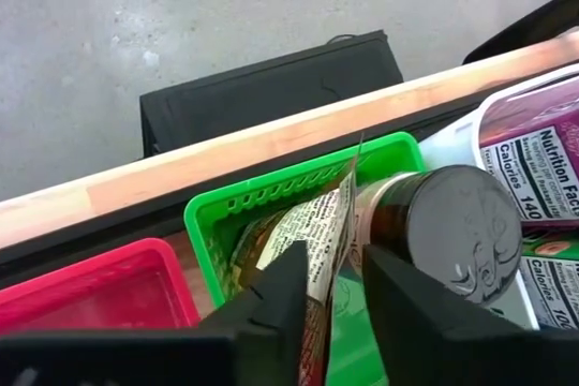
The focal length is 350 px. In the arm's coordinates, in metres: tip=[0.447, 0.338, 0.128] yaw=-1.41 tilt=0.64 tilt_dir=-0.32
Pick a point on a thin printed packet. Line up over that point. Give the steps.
Thin printed packet: at (317, 241)
Where the gripper would land: (336, 256)
Offset right in the picture ≈ -0.006 m
Offset up in the picture ≈ 0.004 m
Picture right, in the arm's axes = (cos(yaw), sin(yaw)) = (cos(-1.41), sin(-1.41)) = (0.160, -0.987)
Picture up, in the arm's axes = (-sin(yaw), cos(yaw)) = (0.987, 0.160)
Move = offset right × picture right + offset up × picture up = -0.006 × (0.160, -0.987) + 0.004 × (0.987, 0.160) = (0.003, 0.007) m
New position = tip + move = (0.447, 0.338) + (0.003, 0.007) = (0.450, 0.345) m
Distance to move = √(0.003² + 0.007²) = 0.008 m
Already lined up (within 0.02 m)? 0.008 < 0.02, so yes
